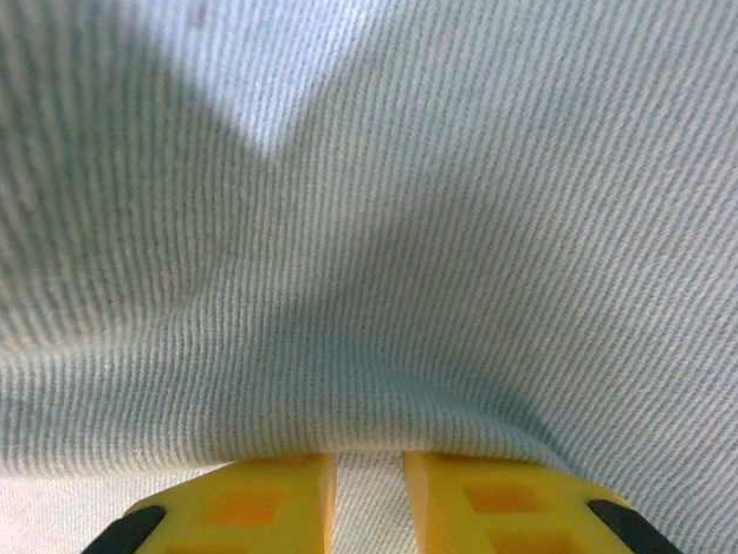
distance from the point at x=412, y=33 to the trousers seen at x=402, y=231: 0.028 m
sensor-to-trousers seen at x=402, y=231 distance: 0.074 m
range to the point at x=726, y=272: 0.067 m
the point at x=283, y=430 depth estimate: 0.077 m
camera range to the point at x=412, y=33: 0.062 m
